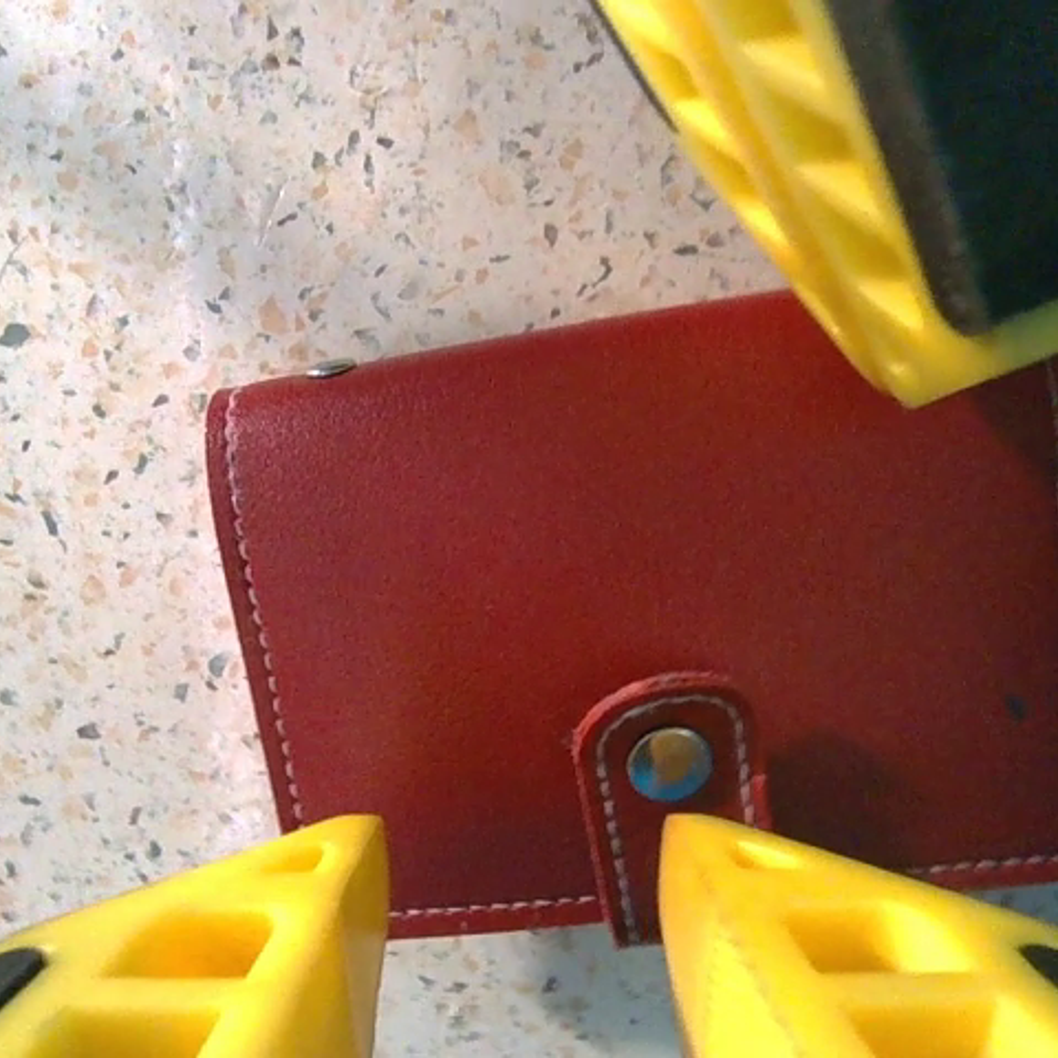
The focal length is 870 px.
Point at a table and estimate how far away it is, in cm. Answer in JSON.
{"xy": [25, 289], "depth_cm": 12.9}
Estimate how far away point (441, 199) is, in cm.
12.0
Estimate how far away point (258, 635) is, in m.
0.11
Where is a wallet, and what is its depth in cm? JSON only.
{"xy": [640, 598], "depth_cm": 10.4}
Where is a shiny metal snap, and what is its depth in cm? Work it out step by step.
Position in the image: (666, 763)
Edges: (627, 764), (713, 764)
Size in pixels = 713 - 627 = 86 px
Physical size ≈ 1.0 cm
Distance from the camera = focal length · physical size / size in pixels = 870 · 1.0 / 86 = 10.1 cm
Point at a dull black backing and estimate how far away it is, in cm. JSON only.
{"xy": [1037, 133], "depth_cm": 4.3}
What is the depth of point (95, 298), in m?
0.13
